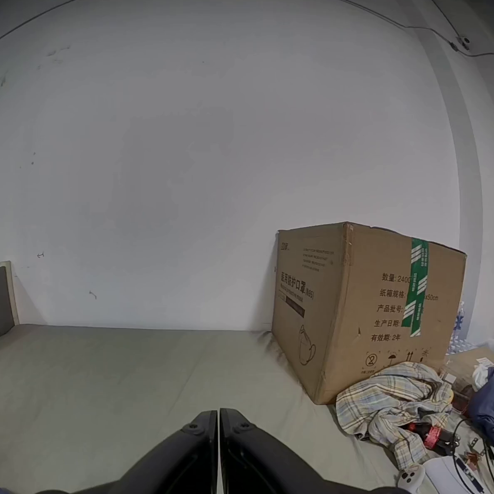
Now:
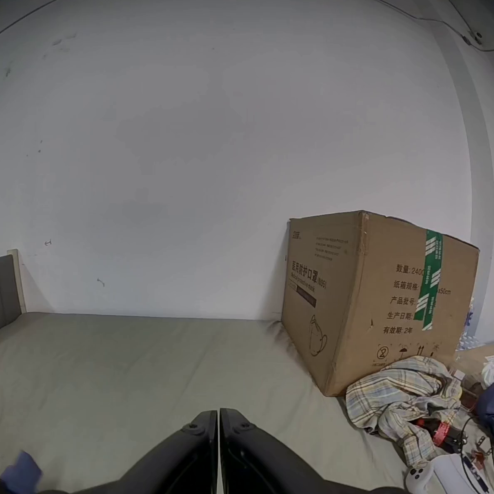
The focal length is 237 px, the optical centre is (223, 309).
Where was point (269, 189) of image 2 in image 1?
[258, 201]
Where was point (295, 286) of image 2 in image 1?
[284, 296]
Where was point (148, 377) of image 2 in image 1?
[140, 388]
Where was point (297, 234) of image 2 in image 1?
[285, 245]
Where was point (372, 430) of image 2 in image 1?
[362, 436]
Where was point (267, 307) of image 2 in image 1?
[258, 318]
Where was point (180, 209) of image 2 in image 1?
[171, 223]
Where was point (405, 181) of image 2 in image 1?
[393, 190]
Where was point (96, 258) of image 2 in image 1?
[89, 271]
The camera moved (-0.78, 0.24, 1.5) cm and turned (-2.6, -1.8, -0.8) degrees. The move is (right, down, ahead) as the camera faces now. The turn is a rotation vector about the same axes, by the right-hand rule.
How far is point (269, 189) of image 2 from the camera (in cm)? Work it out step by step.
Same point in image 1: (258, 201)
Lens distortion: too large to triangulate
Estimated depth ≈ 99.1 cm
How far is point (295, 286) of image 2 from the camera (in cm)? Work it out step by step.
Same point in image 1: (284, 296)
Lens distortion: small
Corrected for the turn = (284, 296) rotated by (2.6, 1.8, 0.8) degrees = (292, 286)
Shift in x = 292 - 295 = -3 px, too small to triangulate
Estimated depth ≈ 95.1 cm
